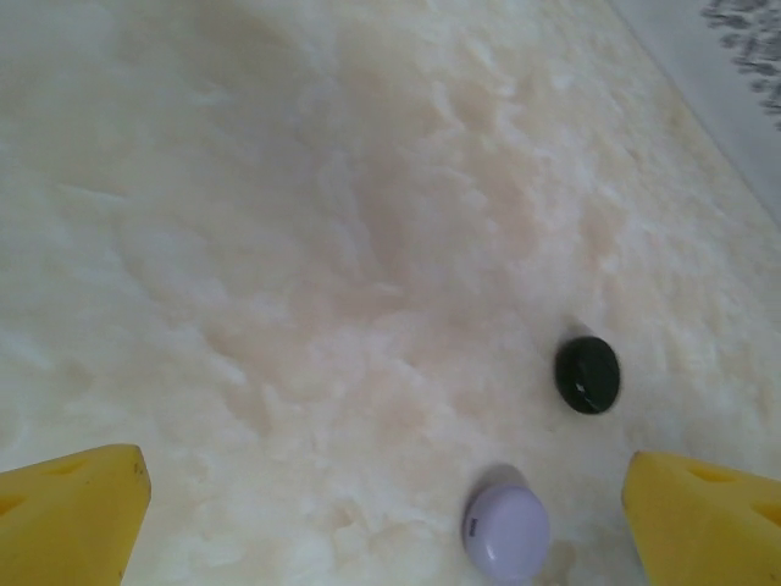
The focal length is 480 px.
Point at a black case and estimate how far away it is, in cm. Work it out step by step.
Location: (587, 374)
Opposite edges: (587, 336), (587, 414)
Size in pixels = 414 - 336 = 78 px
Physical size ≈ 4.7 cm
Depth = focal length · physical size / size in pixels = 480 · 4.7 / 78 = 28.9 cm
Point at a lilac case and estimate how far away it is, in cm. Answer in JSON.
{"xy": [504, 531], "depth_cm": 23.6}
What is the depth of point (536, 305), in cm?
30.1
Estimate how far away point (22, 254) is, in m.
0.163
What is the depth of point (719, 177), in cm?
47.5
